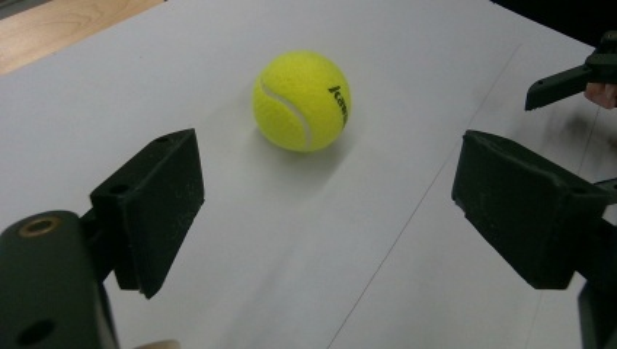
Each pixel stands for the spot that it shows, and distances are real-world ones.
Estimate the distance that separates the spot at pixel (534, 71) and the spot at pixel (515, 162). 33 centimeters
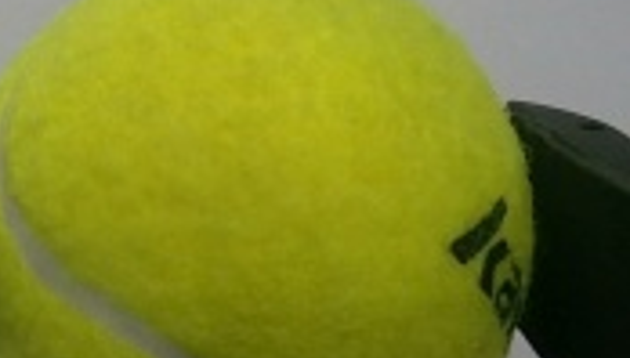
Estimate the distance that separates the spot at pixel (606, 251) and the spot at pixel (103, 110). 6 centimeters
